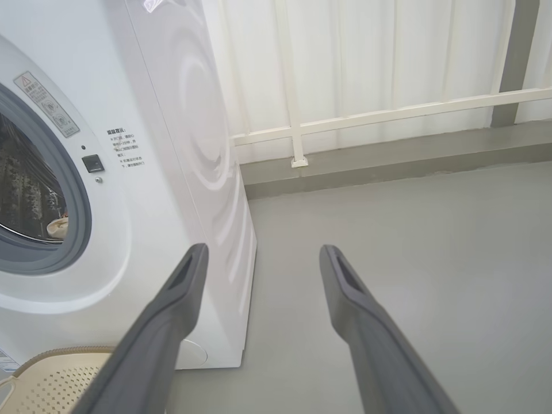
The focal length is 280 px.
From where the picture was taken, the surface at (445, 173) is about 1.23 m away.
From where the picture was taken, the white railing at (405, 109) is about 1.27 m away.
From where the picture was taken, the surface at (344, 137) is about 1.42 m away.
